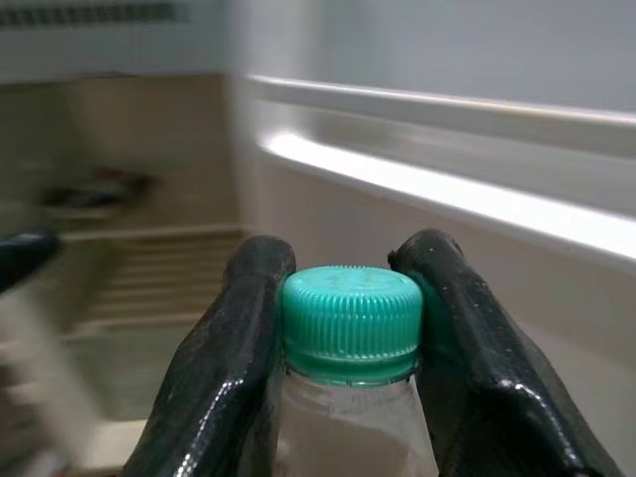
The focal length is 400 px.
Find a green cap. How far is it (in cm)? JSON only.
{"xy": [352, 317], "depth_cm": 6.8}
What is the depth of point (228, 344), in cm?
6.0
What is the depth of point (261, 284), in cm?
7.2
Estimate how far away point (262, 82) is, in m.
0.242
